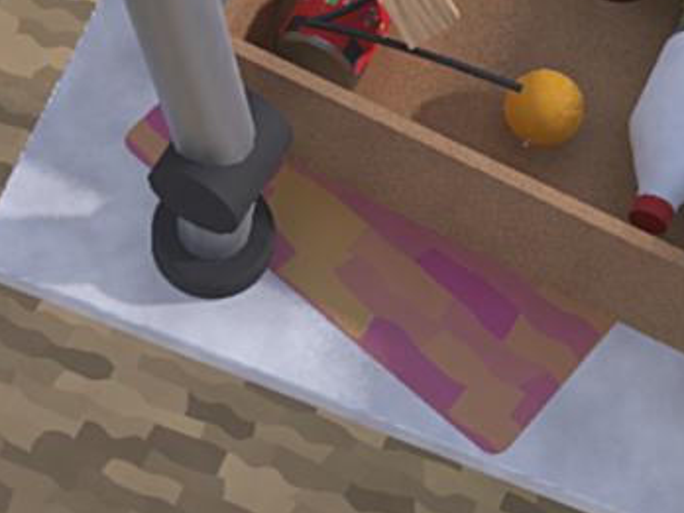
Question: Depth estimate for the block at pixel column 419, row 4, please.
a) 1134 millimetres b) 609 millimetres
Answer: a

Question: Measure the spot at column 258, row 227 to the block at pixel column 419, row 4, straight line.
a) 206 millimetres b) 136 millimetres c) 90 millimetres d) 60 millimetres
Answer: a

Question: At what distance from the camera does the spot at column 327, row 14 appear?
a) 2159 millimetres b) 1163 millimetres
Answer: b

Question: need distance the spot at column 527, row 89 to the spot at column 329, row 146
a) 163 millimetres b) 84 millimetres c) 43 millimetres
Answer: a

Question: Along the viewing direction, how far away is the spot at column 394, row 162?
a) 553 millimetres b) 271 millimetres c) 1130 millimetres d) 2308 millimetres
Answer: c

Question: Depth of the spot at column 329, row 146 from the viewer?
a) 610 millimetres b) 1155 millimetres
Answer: b

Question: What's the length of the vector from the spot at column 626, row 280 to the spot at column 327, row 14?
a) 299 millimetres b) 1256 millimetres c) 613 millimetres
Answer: a

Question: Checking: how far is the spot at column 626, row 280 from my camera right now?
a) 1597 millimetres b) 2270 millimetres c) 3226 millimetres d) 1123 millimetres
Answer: d

